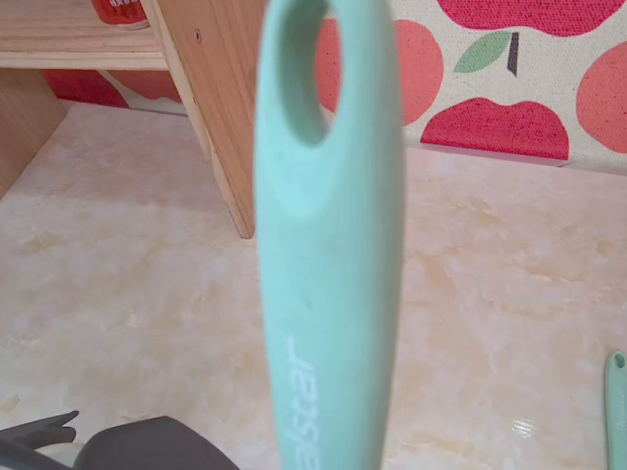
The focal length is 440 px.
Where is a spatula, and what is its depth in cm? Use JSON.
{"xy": [329, 176], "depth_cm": 4.7}
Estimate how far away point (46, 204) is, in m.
0.594
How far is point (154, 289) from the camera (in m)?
0.498
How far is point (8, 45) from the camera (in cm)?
38.3
